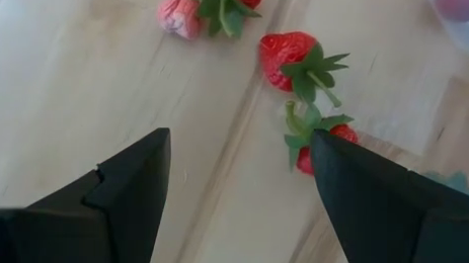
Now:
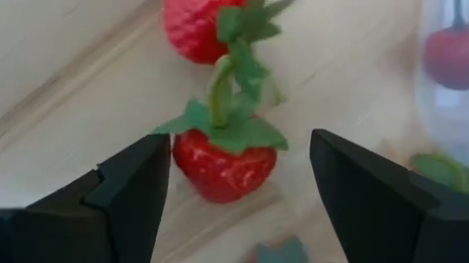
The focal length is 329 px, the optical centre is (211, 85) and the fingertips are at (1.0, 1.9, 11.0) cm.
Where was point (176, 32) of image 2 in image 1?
[274, 77]
